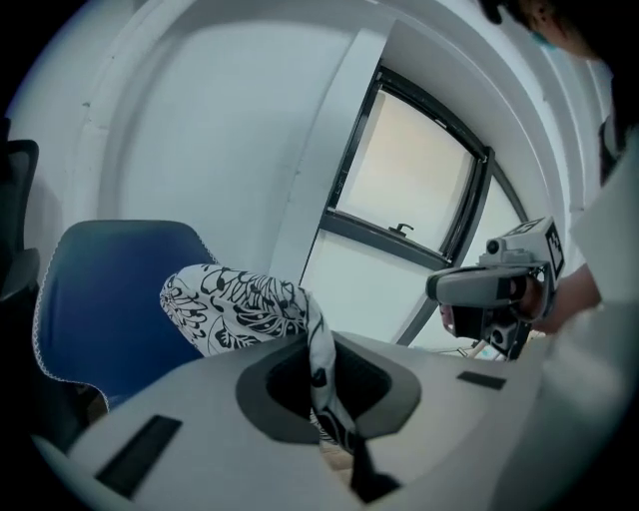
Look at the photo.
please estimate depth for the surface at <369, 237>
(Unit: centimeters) 71.0cm
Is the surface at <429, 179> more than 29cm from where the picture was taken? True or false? true
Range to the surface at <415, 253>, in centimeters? 75.1cm
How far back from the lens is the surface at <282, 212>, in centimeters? 37.7cm
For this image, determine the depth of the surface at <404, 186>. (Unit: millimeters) 704mm
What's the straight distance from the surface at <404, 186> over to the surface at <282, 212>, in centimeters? 69.4cm
